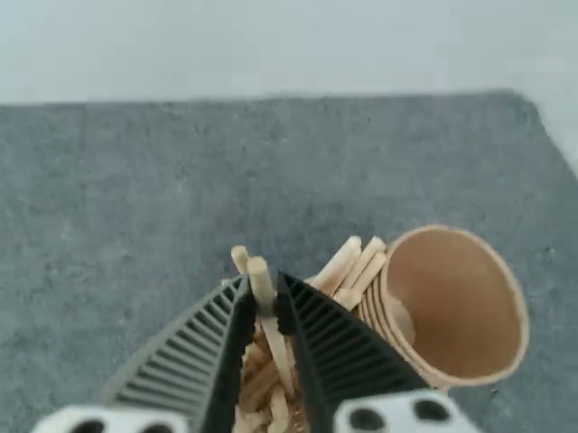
From where this photo was taken, how far away is the surface at x=298, y=115? No need to be exact. Write numbers in words. Nineteen inches
hey which is further back, the surface at x=429, y=81 or the surface at x=381, y=32 The surface at x=429, y=81
Tell me if the surface at x=506, y=148 is farther away than the surface at x=219, y=87. Write 1 for yes and 0 for no. 1
Guess how far the surface at x=554, y=382 is from the lens. No need to be exact. Write numbers in words. Sixteen inches
i need the depth for the surface at x=57, y=319
No need to be exact. Write numbers in words. Twelve inches
